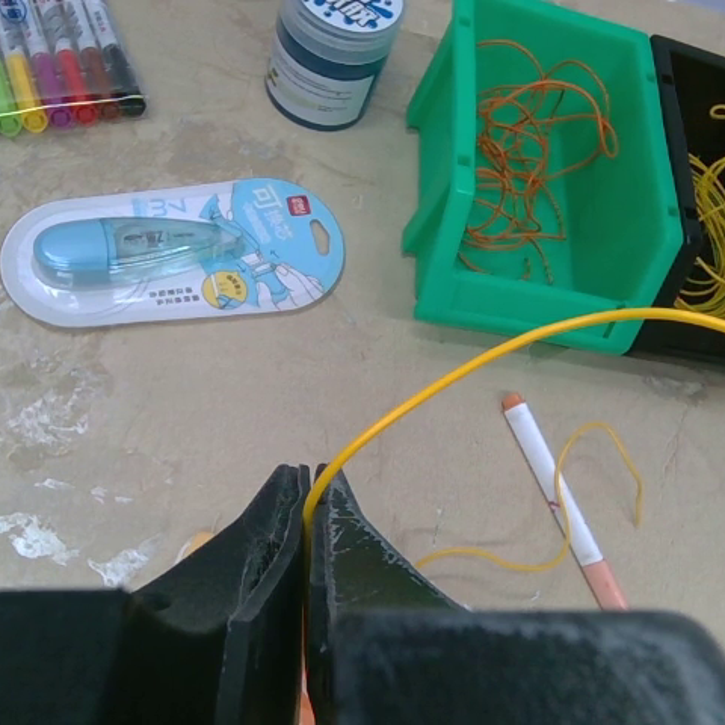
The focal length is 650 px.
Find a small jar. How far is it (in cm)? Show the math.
Pixel: (334, 33)
Endpoints: (273, 47), (381, 69)
Apparent span = √((381 - 273)² + (69 - 47)²) = 110 px
Actual span ≈ 5.9 cm
Depth = focal length · actual span / apparent span = 650 · 5.9 / 110 = 34.9 cm
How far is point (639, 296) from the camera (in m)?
0.33
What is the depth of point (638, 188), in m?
0.34
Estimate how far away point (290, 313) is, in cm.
33.4
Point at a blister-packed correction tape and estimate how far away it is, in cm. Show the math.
Pixel: (215, 249)
Endpoints: (0, 270), (341, 238)
Apparent span = √((341 - 0)² + (270 - 238)²) = 342 px
Actual span ≈ 16.9 cm
Depth = focal length · actual span / apparent span = 650 · 16.9 / 342 = 32.1 cm
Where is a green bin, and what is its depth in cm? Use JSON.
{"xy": [610, 265], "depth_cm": 35.3}
